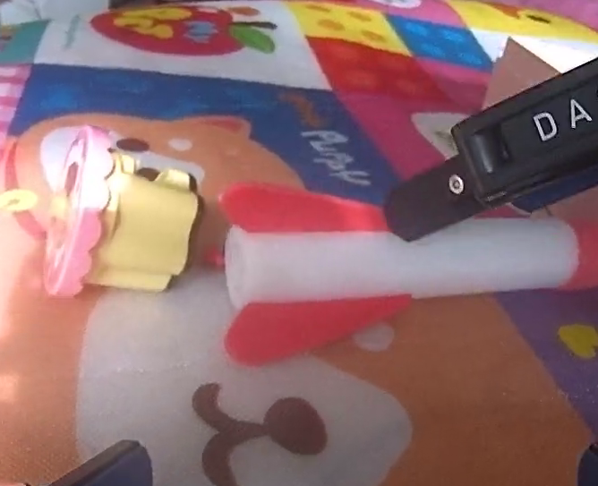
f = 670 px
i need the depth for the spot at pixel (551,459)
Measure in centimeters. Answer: Its depth is about 18.6 cm.
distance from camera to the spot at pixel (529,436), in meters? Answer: 0.194 m from the camera.
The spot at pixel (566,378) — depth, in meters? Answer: 0.222 m.
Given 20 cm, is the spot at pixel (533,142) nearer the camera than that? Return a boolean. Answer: true
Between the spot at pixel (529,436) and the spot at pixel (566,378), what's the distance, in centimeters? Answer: Around 3.8 cm.
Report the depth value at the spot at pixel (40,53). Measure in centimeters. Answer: It's about 40.1 cm away.
